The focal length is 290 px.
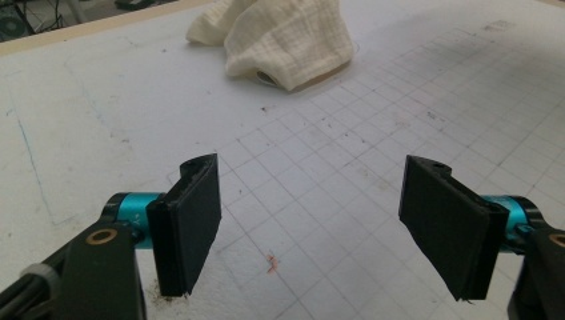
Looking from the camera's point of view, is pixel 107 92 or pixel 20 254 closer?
pixel 20 254

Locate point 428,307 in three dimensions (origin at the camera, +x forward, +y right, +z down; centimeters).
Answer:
(14.8, 7.5, 7.6)

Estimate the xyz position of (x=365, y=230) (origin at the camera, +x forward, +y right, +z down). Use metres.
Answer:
(0.177, 0.051, 0.043)

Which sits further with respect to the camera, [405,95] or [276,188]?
[405,95]

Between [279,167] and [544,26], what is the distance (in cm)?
42.4

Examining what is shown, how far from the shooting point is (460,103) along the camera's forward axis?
264mm

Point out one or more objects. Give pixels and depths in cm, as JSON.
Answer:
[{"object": "cloth", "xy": [287, 39], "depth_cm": 26.5}]

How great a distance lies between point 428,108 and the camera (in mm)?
258

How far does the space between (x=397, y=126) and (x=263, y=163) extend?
0.119 metres

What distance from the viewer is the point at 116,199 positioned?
0.272 ft

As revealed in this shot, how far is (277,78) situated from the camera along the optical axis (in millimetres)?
262

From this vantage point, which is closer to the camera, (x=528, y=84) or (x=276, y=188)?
(x=276, y=188)

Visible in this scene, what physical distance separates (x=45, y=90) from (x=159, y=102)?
4.46 inches

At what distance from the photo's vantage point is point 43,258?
0.532ft

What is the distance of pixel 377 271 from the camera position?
16.0cm

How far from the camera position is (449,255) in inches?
3.11

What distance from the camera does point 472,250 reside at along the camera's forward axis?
7.1 cm

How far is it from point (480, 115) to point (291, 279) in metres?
0.221
